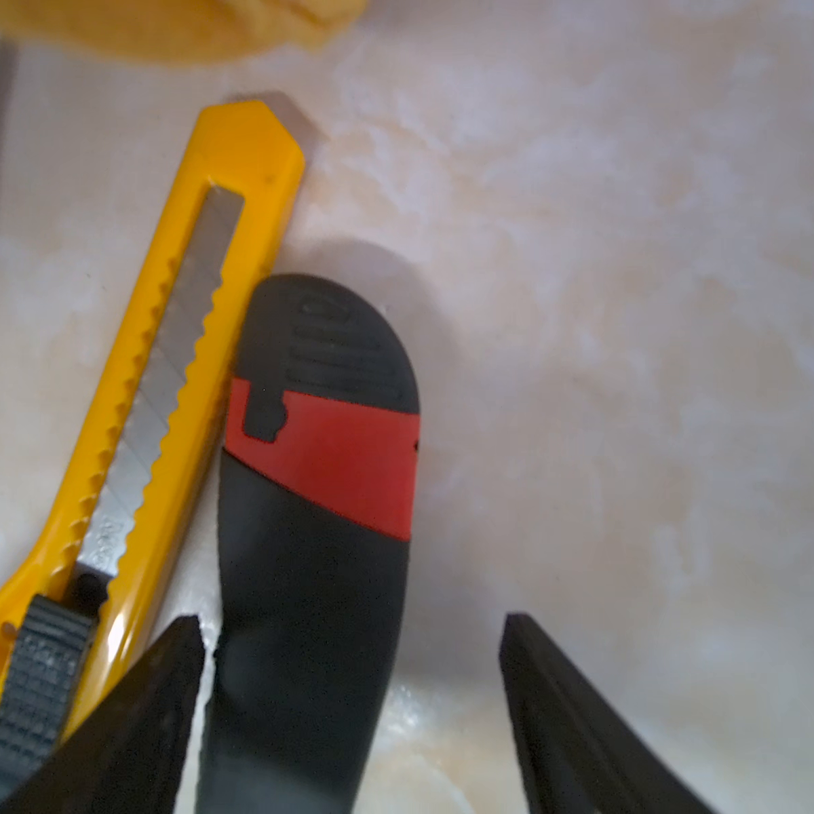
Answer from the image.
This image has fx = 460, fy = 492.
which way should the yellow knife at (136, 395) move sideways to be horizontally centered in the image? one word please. Right.
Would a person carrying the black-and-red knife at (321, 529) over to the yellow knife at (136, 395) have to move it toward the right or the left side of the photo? Left.
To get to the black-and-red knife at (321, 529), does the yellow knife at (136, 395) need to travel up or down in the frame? Down.
